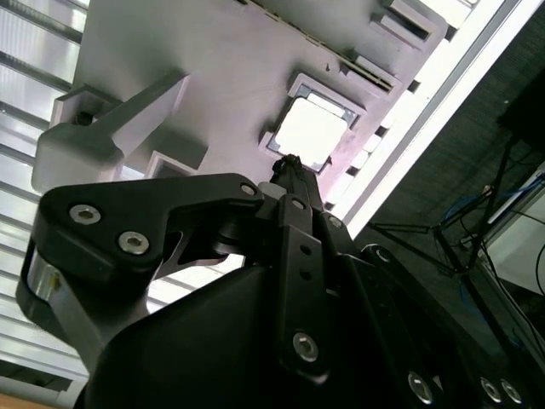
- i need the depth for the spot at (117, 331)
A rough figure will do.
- 7cm or so.
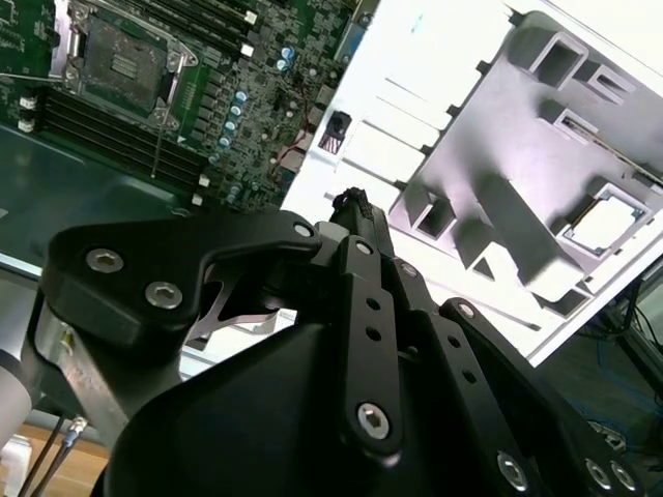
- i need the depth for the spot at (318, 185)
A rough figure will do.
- 20cm or so.
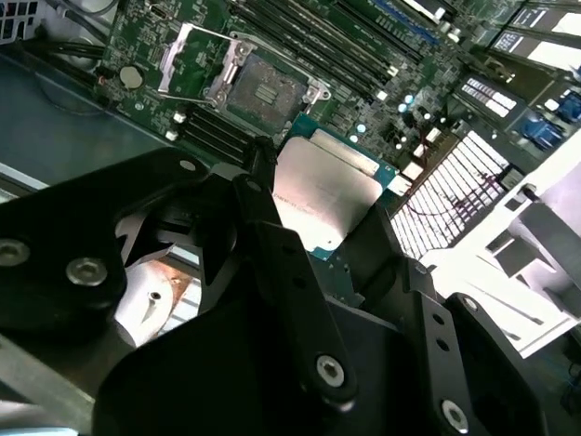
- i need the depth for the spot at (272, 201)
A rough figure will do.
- 11cm or so.
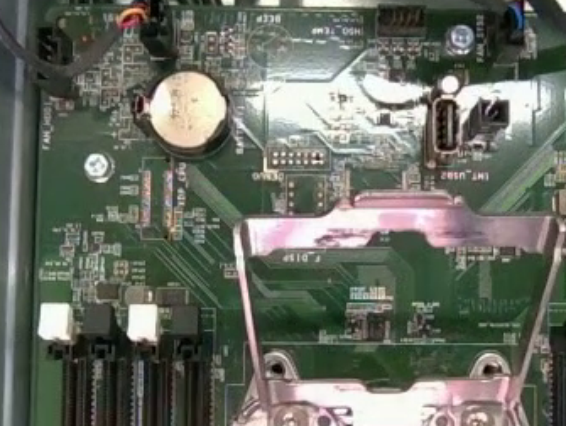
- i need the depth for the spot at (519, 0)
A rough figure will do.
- 16cm or so.
